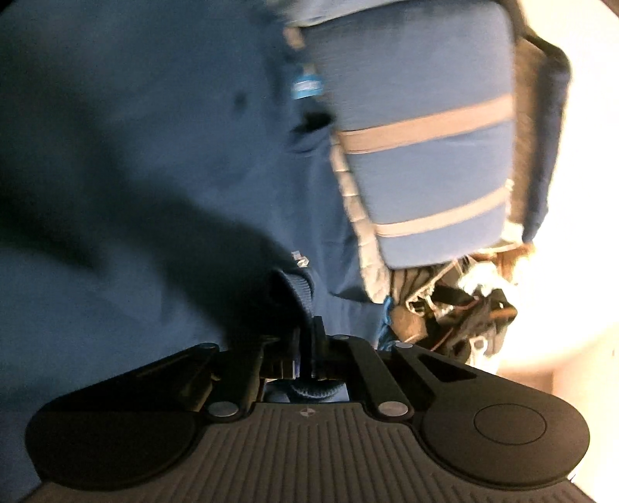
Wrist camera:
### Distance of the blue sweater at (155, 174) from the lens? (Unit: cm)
Approximately 13.6 cm.

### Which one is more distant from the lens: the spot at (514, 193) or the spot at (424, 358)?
The spot at (514, 193).

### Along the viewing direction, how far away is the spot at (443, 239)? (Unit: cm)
Approximately 58.5 cm.

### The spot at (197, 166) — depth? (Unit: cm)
Approximately 16.6 cm.

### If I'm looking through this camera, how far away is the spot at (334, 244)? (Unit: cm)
Approximately 40.1 cm.

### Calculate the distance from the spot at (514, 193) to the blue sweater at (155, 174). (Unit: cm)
Approximately 79.9 cm.

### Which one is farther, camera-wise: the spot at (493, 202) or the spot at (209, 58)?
The spot at (493, 202).

